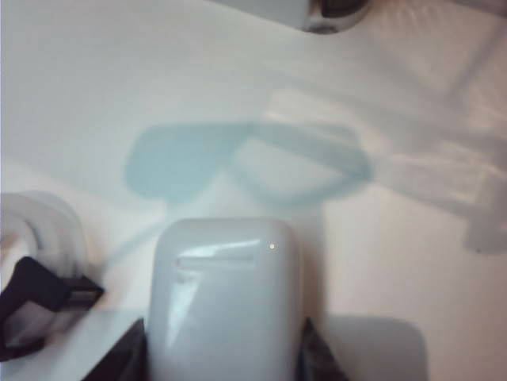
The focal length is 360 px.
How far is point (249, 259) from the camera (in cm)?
9.3
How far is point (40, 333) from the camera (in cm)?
11.4
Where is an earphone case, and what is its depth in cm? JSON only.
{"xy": [223, 298], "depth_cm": 9.1}
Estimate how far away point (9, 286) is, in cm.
10.3
